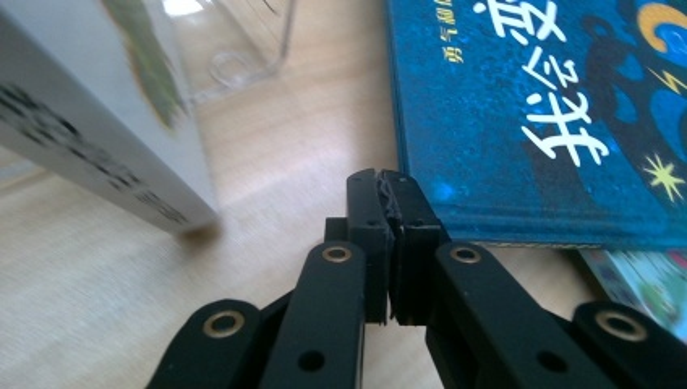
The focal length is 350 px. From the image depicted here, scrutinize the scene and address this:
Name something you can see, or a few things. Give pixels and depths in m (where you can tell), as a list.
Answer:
- clear rack (243, 49)
- table (106, 274): 0.101 m
- blue book (559, 114): 0.139 m

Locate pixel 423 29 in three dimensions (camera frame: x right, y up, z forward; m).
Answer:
(0.033, 0.068, 0.145)

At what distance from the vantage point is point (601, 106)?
0.484ft

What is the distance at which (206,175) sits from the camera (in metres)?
0.105

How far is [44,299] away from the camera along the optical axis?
95 millimetres

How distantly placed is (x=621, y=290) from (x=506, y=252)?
36 mm

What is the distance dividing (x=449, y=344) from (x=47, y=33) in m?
0.079

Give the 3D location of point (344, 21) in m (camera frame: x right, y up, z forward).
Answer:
(0.000, 0.078, 0.159)

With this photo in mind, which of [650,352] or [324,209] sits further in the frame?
[324,209]

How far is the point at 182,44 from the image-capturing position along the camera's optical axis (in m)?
0.134

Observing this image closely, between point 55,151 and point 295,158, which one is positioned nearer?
point 55,151

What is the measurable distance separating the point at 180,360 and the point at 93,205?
80 mm

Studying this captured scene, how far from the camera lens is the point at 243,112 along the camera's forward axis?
0.130 metres

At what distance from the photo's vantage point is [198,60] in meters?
0.133

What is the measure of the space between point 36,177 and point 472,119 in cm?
14.3

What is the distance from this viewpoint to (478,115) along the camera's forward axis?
128 millimetres

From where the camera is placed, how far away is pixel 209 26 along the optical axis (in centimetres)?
14.0

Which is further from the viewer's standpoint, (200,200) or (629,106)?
(629,106)
